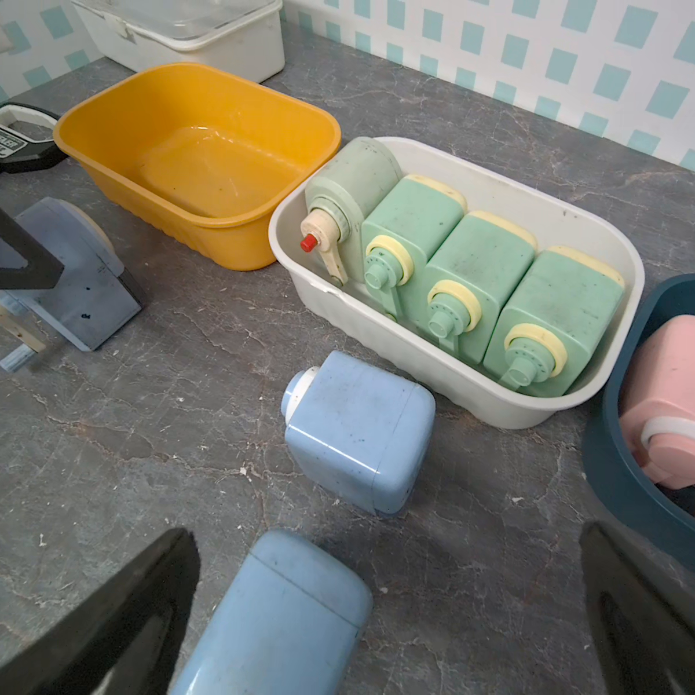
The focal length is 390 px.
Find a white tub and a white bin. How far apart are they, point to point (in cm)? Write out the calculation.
White tub: pixel (541, 213), depth: about 30.6 cm
White bin: pixel (225, 35), depth: about 43.9 cm
Offset across the image: about 38.0 cm
Depth offset = 43.9 - 30.6 = 13.3 cm
Total distance = sqrt(offset across the image^2 + depth offset^2) = sqrt(38.0^2 + 13.3^2) = 40.3 cm
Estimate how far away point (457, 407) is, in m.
0.279
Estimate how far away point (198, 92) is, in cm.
42.9
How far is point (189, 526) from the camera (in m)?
0.237
